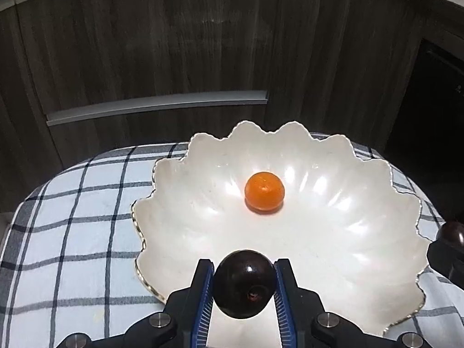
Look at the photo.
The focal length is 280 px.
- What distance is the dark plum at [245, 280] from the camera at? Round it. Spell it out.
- eleven centimetres
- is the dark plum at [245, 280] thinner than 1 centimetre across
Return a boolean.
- false
